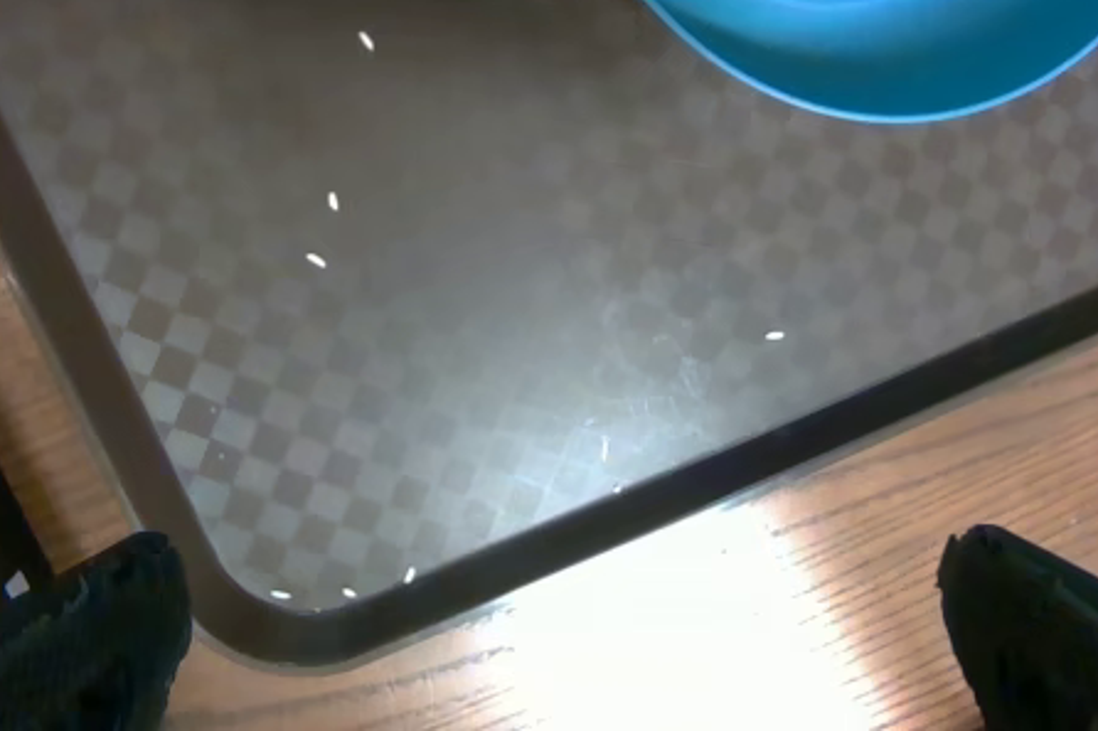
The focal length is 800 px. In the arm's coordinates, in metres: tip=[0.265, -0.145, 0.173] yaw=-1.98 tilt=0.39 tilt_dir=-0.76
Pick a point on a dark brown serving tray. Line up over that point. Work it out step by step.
Dark brown serving tray: at (473, 289)
Where the gripper would land: (482, 341)
Gap right in the image ≈ -0.003 m
Gap up in the image ≈ 0.019 m
Image right, in the arm's axes = (cos(yaw), sin(yaw)) = (cos(-1.98), sin(-1.98)) = (-0.398, -0.917)
Image up, in the arm's axes = (-sin(yaw), cos(yaw)) = (0.917, -0.398)
Move = gap right × image right + gap up × image up = -0.003 × (-0.398, -0.917) + 0.019 × (0.917, -0.398) = (0.019, -0.005) m
Target = tip + move = (0.265, -0.145) + (0.019, -0.005) = (0.284, -0.150) m
Length of the move = √(0.019² + (-0.005)²) = 0.01965 m
Lined up to begin with (within 0.02 m)? 0.01965 < 0.02, so yes
